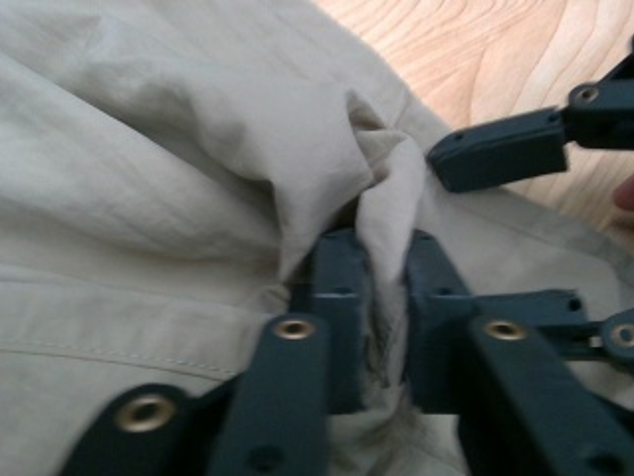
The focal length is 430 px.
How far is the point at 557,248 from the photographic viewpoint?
14.8cm

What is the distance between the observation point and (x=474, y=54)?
0.190m

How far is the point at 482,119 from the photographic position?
0.572 ft

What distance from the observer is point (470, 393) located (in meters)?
0.070

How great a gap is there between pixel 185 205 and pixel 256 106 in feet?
0.111

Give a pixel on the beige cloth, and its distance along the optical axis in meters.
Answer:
(109,169), 0.123 meters

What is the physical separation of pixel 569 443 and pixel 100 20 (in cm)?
18.9

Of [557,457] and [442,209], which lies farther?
[442,209]

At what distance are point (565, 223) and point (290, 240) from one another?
0.350 ft

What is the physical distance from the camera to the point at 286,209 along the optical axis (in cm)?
10.7

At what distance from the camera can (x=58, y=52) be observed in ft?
0.489

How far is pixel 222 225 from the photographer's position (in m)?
0.122

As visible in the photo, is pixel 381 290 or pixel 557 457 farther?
pixel 381 290

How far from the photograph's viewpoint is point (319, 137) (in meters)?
0.115

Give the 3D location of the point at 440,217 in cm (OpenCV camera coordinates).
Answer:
(4.3, -0.7, 14.8)

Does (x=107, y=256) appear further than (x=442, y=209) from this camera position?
No

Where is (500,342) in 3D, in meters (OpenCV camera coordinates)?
(0.029, 0.016, 0.066)

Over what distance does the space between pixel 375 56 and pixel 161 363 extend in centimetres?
14.1
